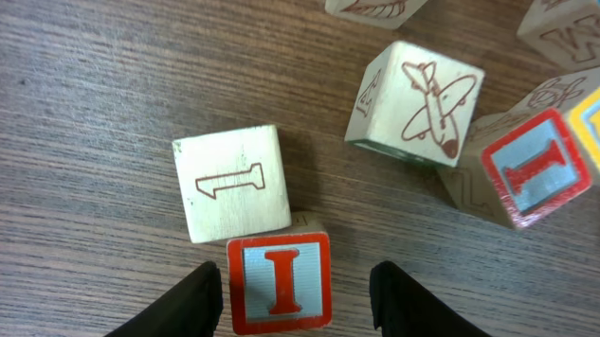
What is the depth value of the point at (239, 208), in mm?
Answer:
90 mm.
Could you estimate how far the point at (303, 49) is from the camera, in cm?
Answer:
11.8 cm.
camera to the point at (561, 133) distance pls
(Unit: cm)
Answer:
9.2 cm.
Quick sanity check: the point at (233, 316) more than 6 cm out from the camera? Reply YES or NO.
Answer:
YES.
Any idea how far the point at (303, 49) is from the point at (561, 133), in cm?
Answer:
8.9 cm.
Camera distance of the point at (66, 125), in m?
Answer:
0.113 m.
